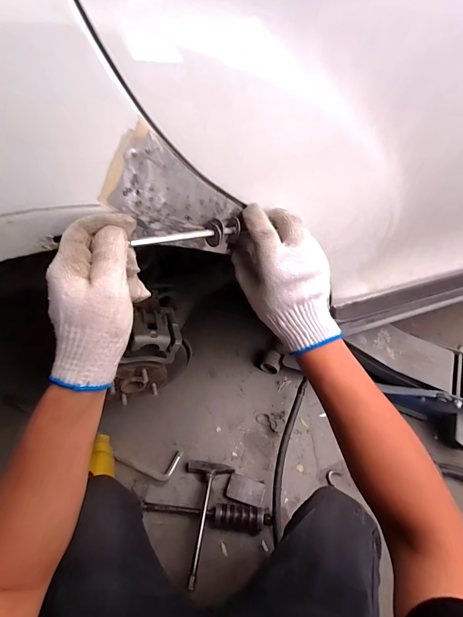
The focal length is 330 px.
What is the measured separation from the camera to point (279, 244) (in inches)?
12.85

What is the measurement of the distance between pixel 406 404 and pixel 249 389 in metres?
0.462

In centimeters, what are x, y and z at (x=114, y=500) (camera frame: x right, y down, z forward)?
(-21.0, 34.6, 58.2)

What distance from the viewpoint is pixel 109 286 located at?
0.253 m

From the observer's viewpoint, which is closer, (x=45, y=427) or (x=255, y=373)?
(x=45, y=427)

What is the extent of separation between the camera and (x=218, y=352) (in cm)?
110.3

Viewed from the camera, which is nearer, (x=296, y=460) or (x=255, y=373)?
(x=296, y=460)

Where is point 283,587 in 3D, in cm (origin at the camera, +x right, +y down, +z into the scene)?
(8.2, 44.1, 51.3)

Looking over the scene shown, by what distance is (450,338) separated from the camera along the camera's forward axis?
1.143 metres

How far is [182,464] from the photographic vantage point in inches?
34.78

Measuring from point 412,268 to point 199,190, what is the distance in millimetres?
470

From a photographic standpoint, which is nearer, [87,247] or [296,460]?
[87,247]

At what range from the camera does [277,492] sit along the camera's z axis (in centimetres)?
80.3

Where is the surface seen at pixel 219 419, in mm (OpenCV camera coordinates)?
(-37, 329, 962)

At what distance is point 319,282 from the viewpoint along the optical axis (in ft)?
1.118

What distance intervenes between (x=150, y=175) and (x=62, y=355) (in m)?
0.172

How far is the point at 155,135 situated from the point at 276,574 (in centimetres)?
64.6

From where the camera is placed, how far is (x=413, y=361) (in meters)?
0.899

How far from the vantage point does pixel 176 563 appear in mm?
768

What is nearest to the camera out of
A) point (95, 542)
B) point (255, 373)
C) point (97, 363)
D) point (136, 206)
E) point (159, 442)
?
point (97, 363)

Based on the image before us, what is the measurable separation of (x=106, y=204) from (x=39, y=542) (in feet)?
0.990

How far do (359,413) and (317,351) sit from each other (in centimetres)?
7.3

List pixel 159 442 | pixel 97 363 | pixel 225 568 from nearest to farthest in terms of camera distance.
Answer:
pixel 97 363 < pixel 225 568 < pixel 159 442
